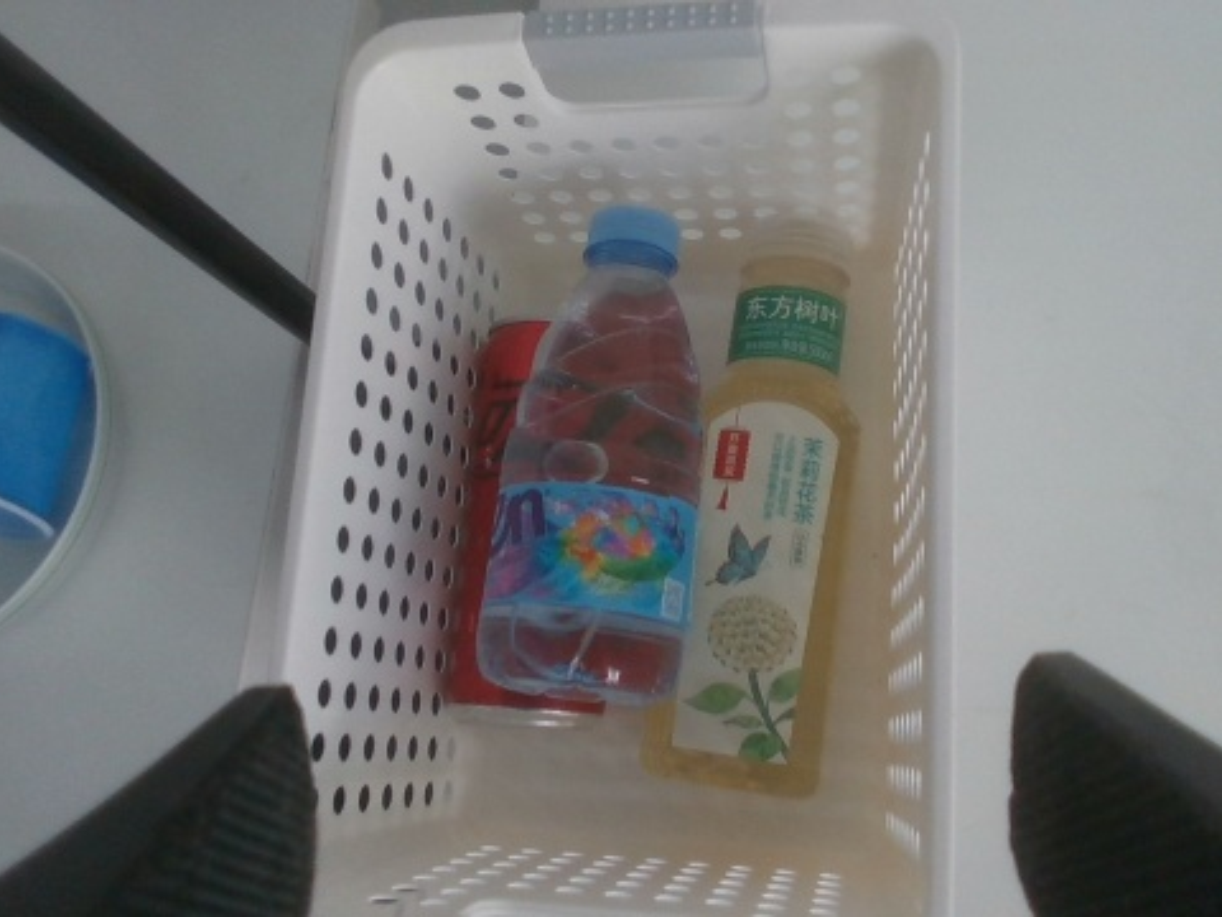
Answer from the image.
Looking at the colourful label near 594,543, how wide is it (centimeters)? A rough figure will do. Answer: 3
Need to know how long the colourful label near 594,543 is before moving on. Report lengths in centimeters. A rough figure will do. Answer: 6
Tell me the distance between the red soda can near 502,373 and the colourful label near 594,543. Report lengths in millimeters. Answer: 124
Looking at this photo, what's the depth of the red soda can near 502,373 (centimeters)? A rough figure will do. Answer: 43
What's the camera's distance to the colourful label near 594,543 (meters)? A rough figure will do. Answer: 0.33
